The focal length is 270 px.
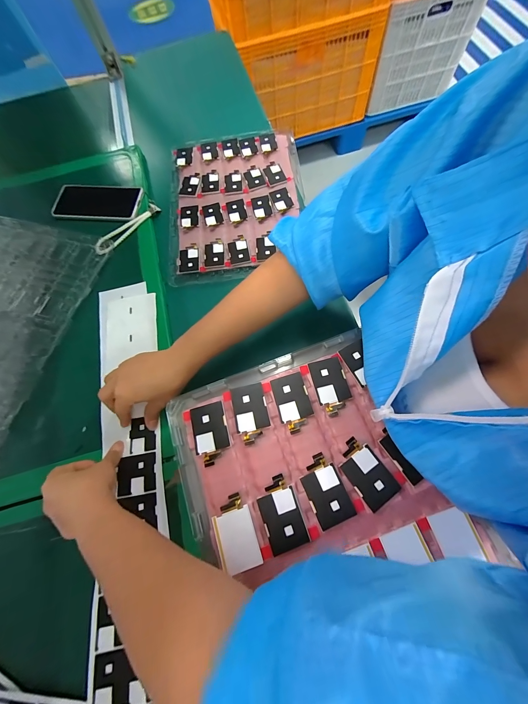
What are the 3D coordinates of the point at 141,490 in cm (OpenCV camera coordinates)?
(-15.5, 17.5, 35.9)

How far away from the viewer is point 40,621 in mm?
329

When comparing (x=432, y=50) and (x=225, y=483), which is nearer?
(x=225, y=483)

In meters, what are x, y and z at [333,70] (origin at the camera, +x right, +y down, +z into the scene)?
(0.303, -1.223, 1.114)

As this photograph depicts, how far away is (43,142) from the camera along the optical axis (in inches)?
28.77

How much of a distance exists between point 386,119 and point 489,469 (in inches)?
73.68

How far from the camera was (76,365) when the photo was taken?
42.9 cm

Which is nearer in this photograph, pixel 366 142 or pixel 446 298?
pixel 446 298

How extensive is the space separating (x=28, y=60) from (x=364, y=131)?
4.722 feet

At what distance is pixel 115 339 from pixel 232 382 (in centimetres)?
22.3

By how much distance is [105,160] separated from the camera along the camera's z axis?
0.538 meters

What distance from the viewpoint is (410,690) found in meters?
0.103

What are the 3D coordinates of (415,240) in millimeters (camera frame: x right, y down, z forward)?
(124, -92, 215)

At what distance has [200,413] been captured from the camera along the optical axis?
0.289 meters

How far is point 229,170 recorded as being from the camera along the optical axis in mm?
517

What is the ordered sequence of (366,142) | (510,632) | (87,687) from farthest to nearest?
(366,142) > (87,687) > (510,632)

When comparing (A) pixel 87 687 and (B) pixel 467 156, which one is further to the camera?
(A) pixel 87 687

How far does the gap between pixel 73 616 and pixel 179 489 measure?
16.6 centimetres

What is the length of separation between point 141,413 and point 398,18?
1.739 m

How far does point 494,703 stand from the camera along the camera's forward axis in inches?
3.48

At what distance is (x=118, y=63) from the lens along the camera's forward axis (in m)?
0.628

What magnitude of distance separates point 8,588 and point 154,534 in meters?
0.265

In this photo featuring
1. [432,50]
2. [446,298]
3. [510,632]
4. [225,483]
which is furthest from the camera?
[432,50]
